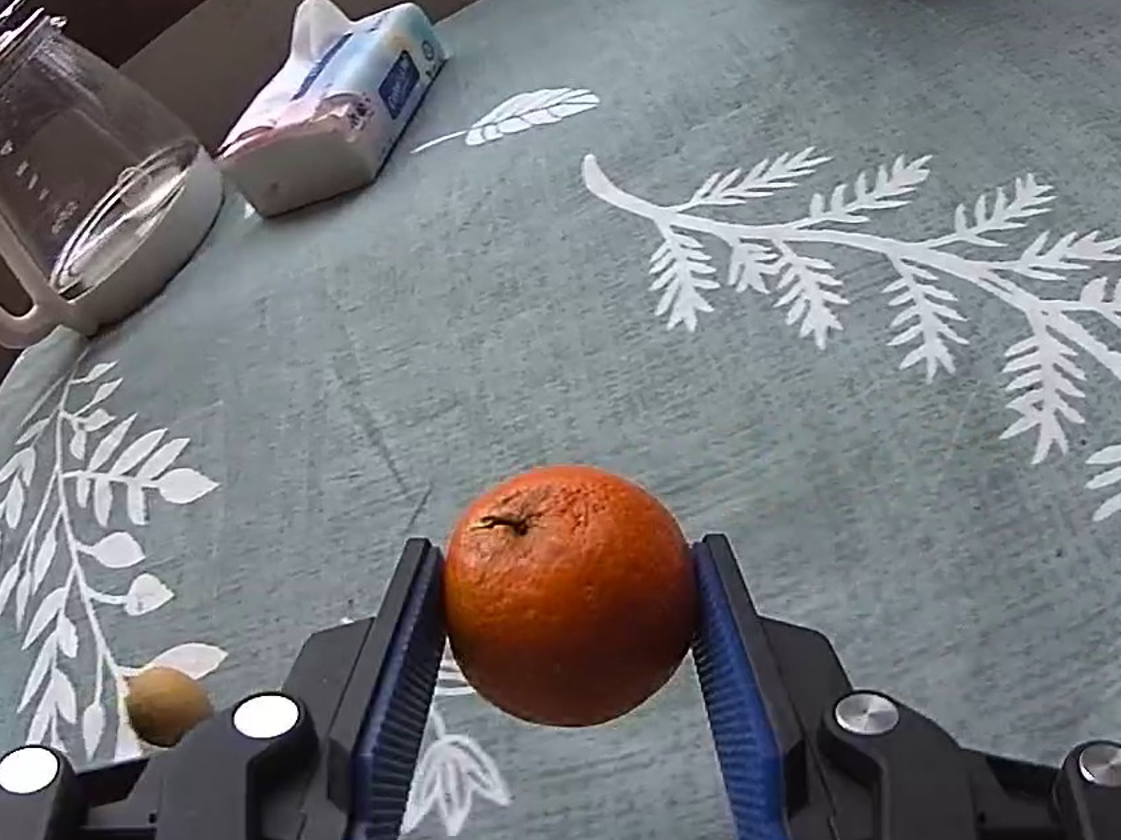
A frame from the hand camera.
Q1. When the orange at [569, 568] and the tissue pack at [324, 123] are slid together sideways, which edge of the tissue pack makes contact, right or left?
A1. right

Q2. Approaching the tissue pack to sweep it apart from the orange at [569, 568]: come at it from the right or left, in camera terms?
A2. right

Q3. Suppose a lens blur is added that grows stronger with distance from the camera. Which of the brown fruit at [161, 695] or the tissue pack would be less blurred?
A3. the brown fruit

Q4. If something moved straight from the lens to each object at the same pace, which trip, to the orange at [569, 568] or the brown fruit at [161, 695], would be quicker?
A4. the orange

